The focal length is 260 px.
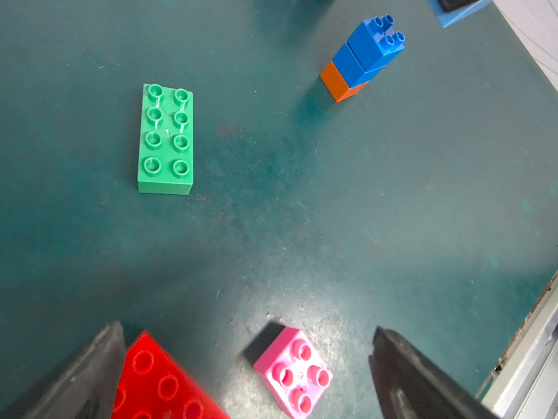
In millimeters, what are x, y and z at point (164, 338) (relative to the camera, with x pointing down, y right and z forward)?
(65, -63, 139)

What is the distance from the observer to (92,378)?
7.1 centimetres

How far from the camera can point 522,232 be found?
1.054 ft

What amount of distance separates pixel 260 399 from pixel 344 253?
0.11 metres

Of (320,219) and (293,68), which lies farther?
(293,68)

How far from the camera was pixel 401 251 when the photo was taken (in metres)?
0.23

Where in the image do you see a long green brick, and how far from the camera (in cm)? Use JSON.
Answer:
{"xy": [165, 141], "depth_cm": 15.0}

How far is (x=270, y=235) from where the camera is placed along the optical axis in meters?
0.18

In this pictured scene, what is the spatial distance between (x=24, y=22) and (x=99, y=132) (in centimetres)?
8.5

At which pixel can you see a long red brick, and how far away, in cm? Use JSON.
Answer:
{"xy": [161, 391], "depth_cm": 11.6}

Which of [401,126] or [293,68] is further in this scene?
[401,126]

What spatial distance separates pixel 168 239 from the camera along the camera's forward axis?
152mm

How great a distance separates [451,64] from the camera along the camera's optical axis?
1.196ft

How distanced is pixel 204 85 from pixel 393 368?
19.4 cm

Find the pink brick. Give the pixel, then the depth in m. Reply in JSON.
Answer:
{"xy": [293, 373], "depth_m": 0.143}

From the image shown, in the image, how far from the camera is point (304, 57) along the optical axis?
247 mm

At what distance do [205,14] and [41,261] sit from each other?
209 millimetres

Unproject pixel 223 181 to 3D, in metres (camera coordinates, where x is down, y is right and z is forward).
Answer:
(-0.018, -0.039, 0.178)

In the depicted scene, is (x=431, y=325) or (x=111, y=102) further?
(x=431, y=325)

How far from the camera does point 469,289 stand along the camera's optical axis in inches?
10.14
